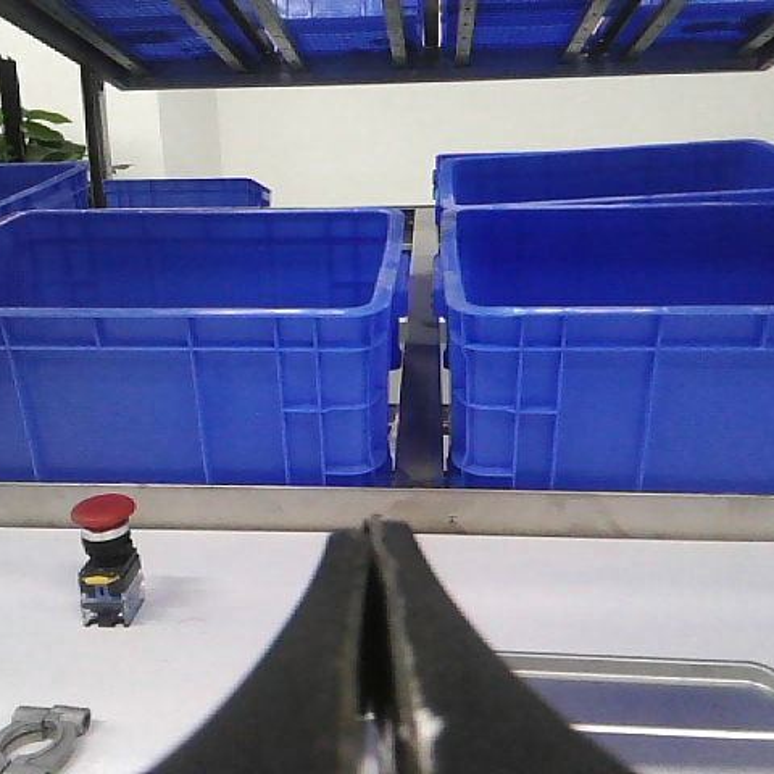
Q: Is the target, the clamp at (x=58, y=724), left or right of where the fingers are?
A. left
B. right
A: A
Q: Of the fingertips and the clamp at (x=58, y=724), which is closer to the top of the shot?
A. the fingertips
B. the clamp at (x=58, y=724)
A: A
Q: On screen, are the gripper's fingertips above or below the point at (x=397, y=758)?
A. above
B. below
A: A
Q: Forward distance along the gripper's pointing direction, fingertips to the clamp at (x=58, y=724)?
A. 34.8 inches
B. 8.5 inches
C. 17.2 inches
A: B
